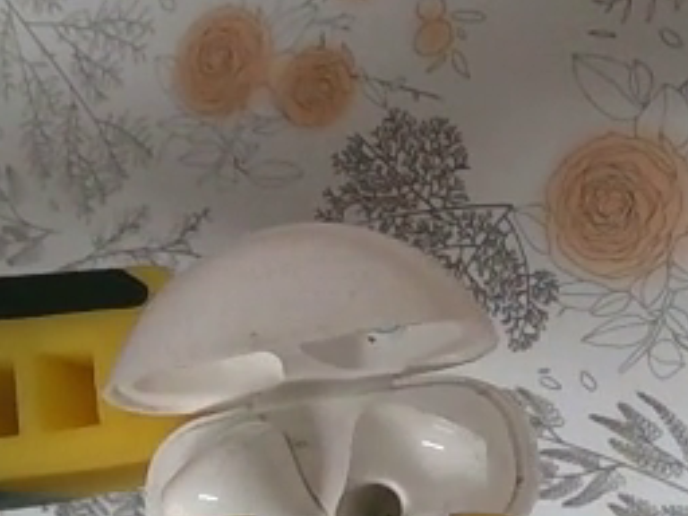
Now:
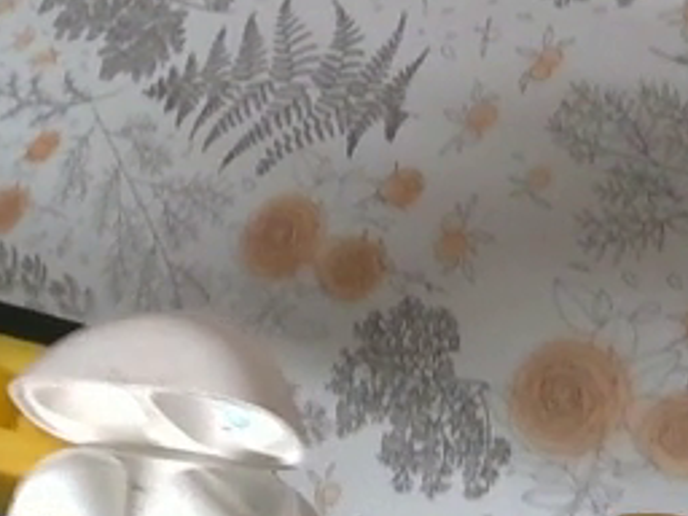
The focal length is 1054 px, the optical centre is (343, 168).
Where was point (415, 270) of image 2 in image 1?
[393, 74]
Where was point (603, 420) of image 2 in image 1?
[668, 227]
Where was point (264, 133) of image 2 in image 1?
out of view
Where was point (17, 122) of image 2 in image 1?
out of view
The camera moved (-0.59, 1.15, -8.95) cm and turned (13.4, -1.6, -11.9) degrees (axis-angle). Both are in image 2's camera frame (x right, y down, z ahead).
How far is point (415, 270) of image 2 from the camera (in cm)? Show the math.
Match in image 1: (393, 74)
Lens distortion: small
Corrected for the turn = (393, 74) rotated by (-13.4, 1.6, 11.9) degrees = (416, 336)
Shift in y = 336 − 270 = 66 px
Pixels from centre = 336 − 168 = 168 px
Depth = (focal length × move down − pixels from centre × move ahead) / shift = (1054 × 1.15 − 168 × (-8.95)) / 66 = (1212.1 − (-1503.6)) / 66 = 2715.7 / 66 = 41.1 cm
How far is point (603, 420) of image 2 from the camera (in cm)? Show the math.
Match in image 1: (668, 227)
Lens distortion: small
Corrected for the turn = (668, 227) rotated by (-13.4, 1.6, 11.9) degrees = (671, 557)
Shift in y = 557 − 420 = 137 px
Pixels from centre = 557 − 168 = 389 px
Depth = (focal length × move down − pixels from centre × move ahead) / shift = (1054 × 1.15 − 389 × (-8.95)) / 137 = (1212.1 − (-3481.55)) / 137 = 4693.65 / 137 = 34.3 cm
